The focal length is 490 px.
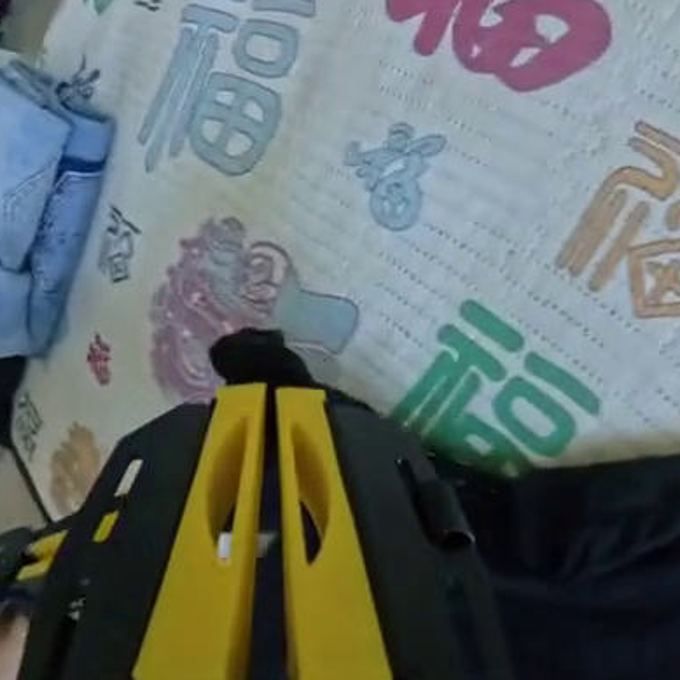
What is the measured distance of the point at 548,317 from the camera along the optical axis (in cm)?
17.4

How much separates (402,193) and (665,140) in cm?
10.6

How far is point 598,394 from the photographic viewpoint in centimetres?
16.3

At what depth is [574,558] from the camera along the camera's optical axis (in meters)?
0.163

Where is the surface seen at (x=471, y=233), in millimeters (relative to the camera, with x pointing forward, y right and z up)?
(191, 52, 42)

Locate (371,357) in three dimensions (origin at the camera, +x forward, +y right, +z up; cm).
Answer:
(22.0, 1.4, -0.7)

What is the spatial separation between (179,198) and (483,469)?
237mm

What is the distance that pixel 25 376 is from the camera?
19.42 inches

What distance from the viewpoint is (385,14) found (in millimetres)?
205

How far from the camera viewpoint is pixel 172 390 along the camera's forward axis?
309 mm

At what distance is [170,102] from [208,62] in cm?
4.2

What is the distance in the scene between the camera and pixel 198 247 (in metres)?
0.287

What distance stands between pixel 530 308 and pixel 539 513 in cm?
7.6

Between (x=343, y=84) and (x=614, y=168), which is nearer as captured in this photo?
(x=614, y=168)

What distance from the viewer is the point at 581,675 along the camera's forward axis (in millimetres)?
155

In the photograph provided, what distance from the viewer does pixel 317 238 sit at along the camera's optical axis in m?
0.235

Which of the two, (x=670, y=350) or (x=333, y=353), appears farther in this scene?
(x=333, y=353)

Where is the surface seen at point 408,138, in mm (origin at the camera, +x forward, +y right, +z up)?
(204, 31, 86)

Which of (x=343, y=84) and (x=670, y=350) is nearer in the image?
(x=670, y=350)

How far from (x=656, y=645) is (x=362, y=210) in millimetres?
214

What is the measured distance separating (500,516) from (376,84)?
7.55 inches
